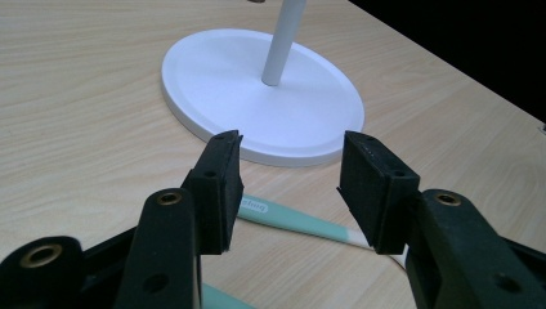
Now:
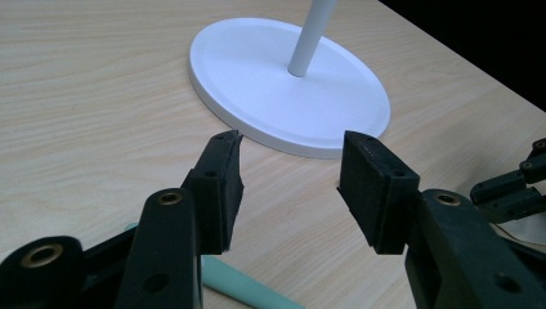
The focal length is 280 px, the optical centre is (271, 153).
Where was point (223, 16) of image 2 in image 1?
[196, 28]
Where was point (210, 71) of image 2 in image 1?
[183, 86]
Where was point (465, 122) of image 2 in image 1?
[439, 121]
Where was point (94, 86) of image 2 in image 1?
[64, 109]
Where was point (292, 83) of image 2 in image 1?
[266, 92]
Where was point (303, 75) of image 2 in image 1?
[277, 84]
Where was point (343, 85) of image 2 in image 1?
[317, 92]
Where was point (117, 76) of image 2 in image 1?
[88, 97]
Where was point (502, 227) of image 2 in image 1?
hidden
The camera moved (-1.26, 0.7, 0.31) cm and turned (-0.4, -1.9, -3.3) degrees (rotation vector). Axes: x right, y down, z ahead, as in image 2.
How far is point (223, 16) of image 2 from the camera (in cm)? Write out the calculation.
Match in image 1: (196, 28)
Lens distortion: small
Without the rotation = (196, 28) rotated by (0.4, 1.9, 3.3) degrees = (213, 23)
Shift in x = 213 - 223 = -10 px
Pixels from centre = 213 - 271 = -58 px
Depth = (focal length · move right - pixels from centre · move ahead) / shift = (280 · (-1.26) - (-58) · 0.31) / (-10) = (-352.8 - (-17.98)) / (-10) = -334.82 / (-10) = 33.5 cm
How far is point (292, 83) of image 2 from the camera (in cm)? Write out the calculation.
Match in image 1: (266, 92)
Lens distortion: small
Without the rotation = (266, 92) rotated by (0.4, 1.9, 3.3) degrees = (279, 90)
Shift in x = 279 - 292 = -13 px
Pixels from centre = 279 - 271 = 8 px
Depth = (focal length · move right - pixels from centre · move ahead) / shift = (280 · (-1.26) - 8 · 0.31) / (-13) = (-352.8 - 2.48) / (-13) = -355.28 / (-13) = 27.3 cm
